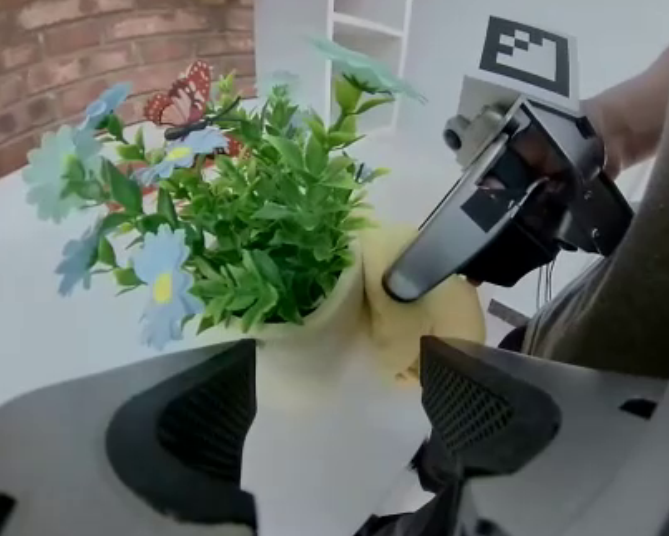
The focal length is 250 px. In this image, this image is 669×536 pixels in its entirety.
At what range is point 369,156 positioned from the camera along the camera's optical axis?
462 millimetres

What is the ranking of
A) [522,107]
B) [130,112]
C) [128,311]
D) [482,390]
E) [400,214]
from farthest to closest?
[130,112], [400,214], [128,311], [522,107], [482,390]

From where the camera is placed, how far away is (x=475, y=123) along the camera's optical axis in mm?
129

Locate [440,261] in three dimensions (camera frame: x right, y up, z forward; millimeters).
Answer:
(56, 2, 128)

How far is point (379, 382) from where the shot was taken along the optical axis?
176 millimetres

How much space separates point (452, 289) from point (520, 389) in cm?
10.2

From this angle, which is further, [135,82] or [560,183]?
[135,82]

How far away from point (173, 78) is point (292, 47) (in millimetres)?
290

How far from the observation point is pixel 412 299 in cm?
14.4

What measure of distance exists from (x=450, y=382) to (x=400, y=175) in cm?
40.0

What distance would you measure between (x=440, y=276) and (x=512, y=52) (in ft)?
0.44

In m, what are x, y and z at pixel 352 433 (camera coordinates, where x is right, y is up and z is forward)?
(0.011, -0.107, 0.152)

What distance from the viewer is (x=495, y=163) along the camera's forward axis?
11.0 centimetres

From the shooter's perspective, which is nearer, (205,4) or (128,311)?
(128,311)

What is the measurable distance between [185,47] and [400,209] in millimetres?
588

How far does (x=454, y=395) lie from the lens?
7.5cm

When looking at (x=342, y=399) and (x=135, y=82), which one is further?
(x=135, y=82)

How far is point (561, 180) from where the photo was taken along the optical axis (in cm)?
10.6

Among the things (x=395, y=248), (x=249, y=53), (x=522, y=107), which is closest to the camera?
(x=522, y=107)

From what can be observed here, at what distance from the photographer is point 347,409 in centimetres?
16.3

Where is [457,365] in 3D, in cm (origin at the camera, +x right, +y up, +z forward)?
(3.7, -3.1, 7.3)

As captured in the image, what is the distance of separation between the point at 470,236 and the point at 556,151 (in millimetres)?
65

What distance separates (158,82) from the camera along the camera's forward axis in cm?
38.5
